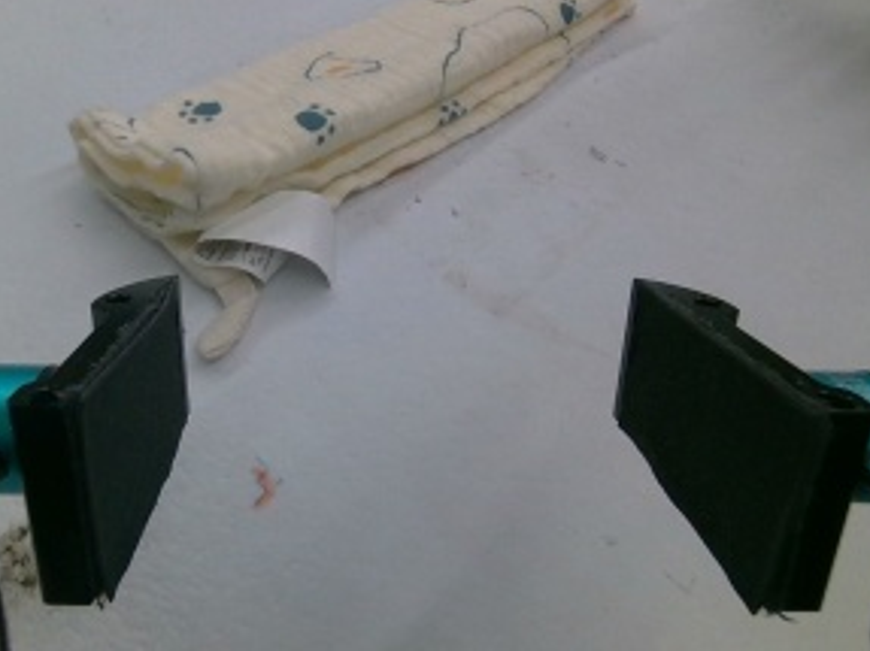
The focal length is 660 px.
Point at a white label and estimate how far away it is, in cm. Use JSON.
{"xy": [283, 243], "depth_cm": 20.1}
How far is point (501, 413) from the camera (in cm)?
18.6
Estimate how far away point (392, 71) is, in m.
0.246
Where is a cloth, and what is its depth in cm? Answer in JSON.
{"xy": [365, 92], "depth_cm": 23.3}
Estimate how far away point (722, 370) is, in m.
0.080
